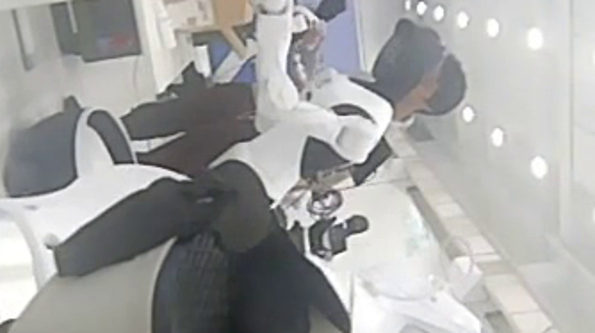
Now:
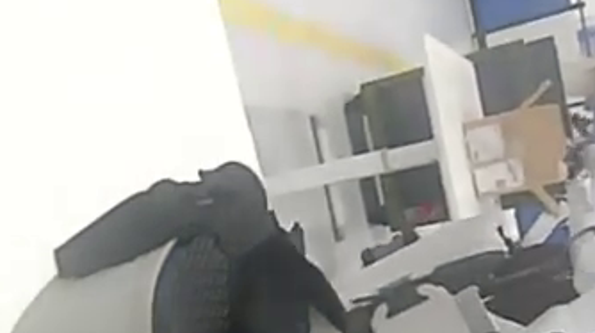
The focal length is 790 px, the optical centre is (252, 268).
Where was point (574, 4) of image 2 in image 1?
out of view
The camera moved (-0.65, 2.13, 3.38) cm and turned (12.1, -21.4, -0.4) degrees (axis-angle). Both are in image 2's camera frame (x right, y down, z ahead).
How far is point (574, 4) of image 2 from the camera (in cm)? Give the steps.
In image 1: out of view, so can't triangulate
Depth: about 586.7 cm
